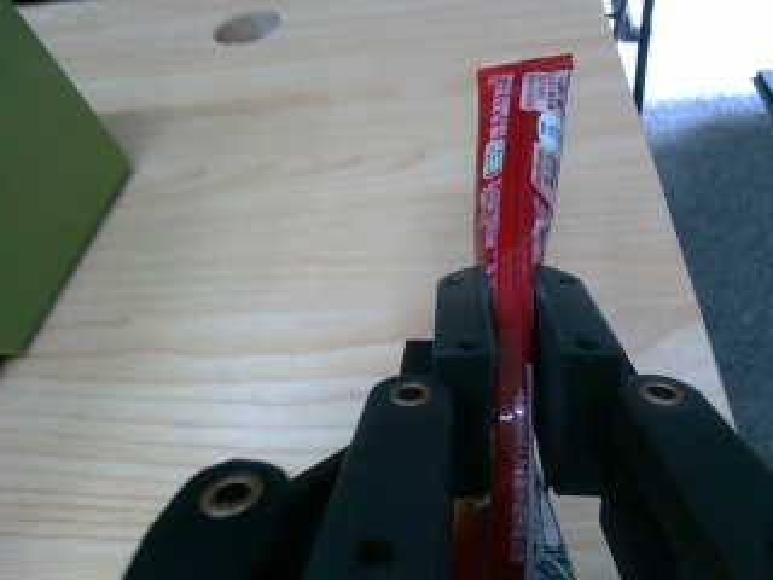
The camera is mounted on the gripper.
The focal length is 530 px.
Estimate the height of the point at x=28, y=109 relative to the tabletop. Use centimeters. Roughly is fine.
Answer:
6
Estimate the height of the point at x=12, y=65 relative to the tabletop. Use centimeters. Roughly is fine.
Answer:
7
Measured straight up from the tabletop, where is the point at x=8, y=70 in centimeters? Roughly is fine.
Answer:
7
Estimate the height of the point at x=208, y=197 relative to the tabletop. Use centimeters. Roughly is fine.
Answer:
0
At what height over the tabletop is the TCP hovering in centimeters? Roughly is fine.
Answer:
7
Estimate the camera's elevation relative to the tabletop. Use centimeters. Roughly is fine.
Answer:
16
